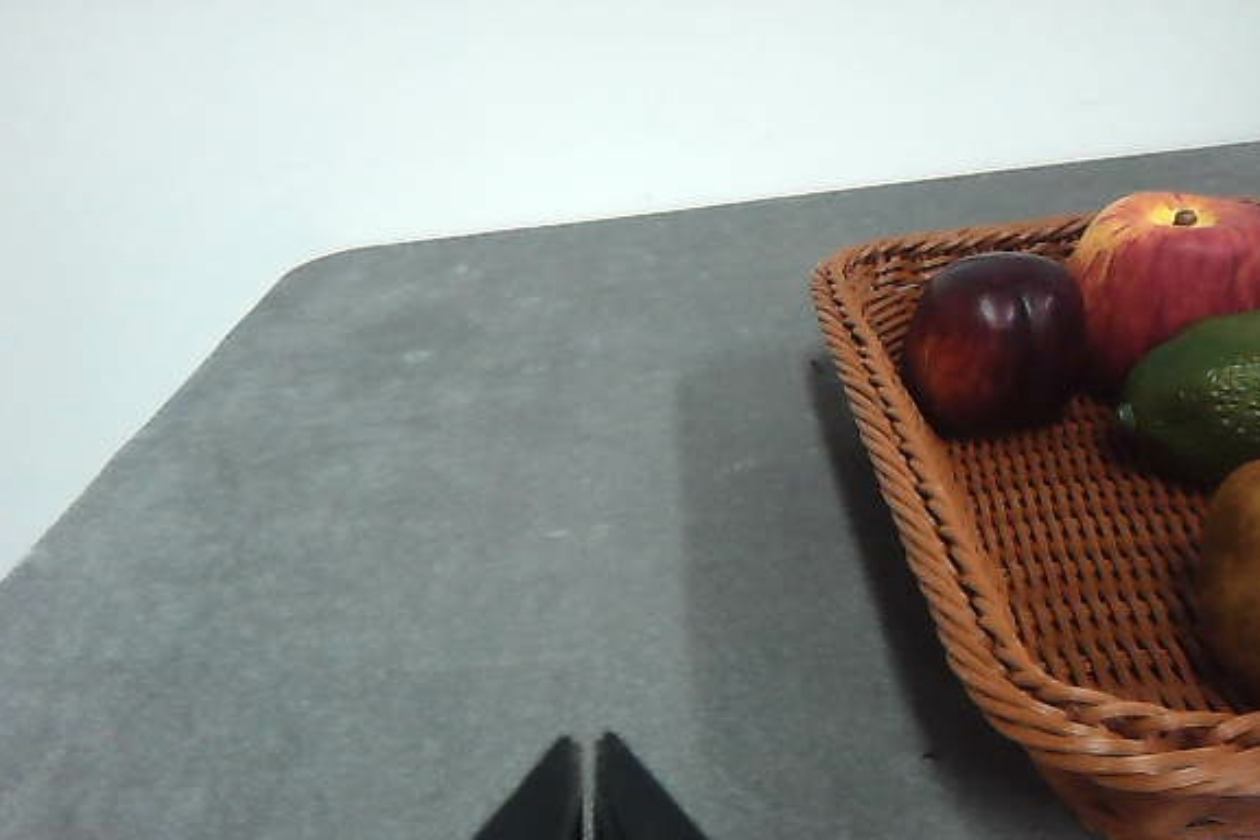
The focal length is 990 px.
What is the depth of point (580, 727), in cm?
29.0
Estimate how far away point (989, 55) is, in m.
0.641
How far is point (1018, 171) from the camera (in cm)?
67.1
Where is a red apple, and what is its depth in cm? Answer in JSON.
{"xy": [1180, 272], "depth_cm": 33.5}
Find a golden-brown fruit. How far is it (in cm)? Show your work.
Position in the image: (1241, 578)
Edge pixels: (1230, 473), (1230, 679)
Apparent size = 679 - 473 = 206 px
Real size ≈ 5.3 cm
Depth = focal length · real size / apparent size = 990 · 5.3 / 206 = 25.5 cm
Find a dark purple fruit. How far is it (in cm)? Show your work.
Position in the image: (994, 337)
Edge pixels: (978, 254), (1003, 427)
Apparent size = √((1003 - 978)² + (427 - 254)²) = 175 px
Real size ≈ 6.3 cm
Depth = focal length · real size / apparent size = 990 · 6.3 / 175 = 35.6 cm
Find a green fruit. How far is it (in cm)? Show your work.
Position in the image: (1212, 394)
Edge pixels: (1195, 324), (1195, 482)
Apparent size = 482 - 324 = 158 px
Real size ≈ 5.0 cm
Depth = focal length · real size / apparent size = 990 · 5.0 / 158 = 31.3 cm
